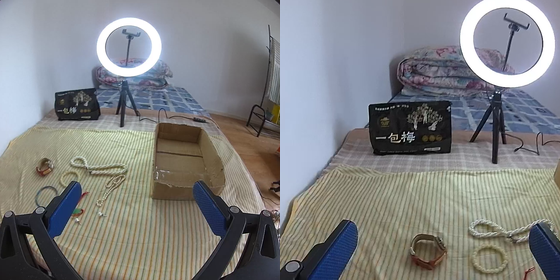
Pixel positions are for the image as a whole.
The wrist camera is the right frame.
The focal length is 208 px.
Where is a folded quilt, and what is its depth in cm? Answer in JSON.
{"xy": [438, 68], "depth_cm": 116.9}
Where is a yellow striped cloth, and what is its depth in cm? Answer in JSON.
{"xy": [407, 201], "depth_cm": 42.5}
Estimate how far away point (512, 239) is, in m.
0.338
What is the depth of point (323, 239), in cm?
32.3
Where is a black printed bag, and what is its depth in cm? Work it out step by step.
Position in the image: (411, 127)
Edge pixels: (369, 129), (451, 127)
Size in pixels = sqrt((451 - 369)**2 + (129 - 127)**2) = 82 px
Physical size ~ 23.4 cm
Distance = focal length * physical size / size in pixels = 208 * 23.4 / 82 = 59.4 cm
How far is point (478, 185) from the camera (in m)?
0.475
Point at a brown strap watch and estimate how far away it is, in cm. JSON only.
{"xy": [428, 252], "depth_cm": 32.3}
